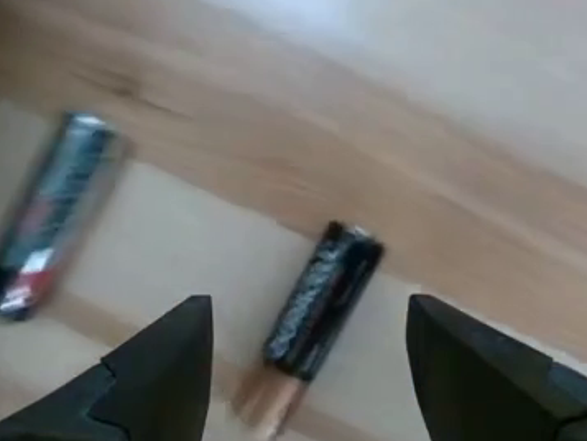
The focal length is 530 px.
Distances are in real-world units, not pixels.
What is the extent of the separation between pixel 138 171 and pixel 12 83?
36 millimetres

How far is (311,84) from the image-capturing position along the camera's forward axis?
0.118m

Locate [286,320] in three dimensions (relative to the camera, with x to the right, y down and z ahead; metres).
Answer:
(-0.002, 0.021, 0.114)

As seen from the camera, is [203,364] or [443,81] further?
[443,81]

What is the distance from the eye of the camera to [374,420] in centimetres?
12.5

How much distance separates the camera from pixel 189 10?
117 millimetres

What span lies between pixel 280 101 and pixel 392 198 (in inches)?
1.30

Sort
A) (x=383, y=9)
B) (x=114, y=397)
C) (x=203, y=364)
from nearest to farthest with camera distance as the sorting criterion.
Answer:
(x=114, y=397) < (x=203, y=364) < (x=383, y=9)

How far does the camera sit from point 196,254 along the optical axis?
121mm

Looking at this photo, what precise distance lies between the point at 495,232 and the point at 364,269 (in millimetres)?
31

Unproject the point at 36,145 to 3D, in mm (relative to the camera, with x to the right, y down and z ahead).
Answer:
(-59, -17, 119)

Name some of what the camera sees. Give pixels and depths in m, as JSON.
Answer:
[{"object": "copper-ended battery", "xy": [311, 324], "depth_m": 0.114}]

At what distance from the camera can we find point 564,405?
0.063 meters

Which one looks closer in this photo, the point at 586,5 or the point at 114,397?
the point at 114,397

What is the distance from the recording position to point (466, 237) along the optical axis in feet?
0.398

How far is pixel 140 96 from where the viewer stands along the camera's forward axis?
0.388 feet

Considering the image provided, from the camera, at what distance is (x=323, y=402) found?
0.124 meters

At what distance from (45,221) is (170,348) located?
2.23 inches
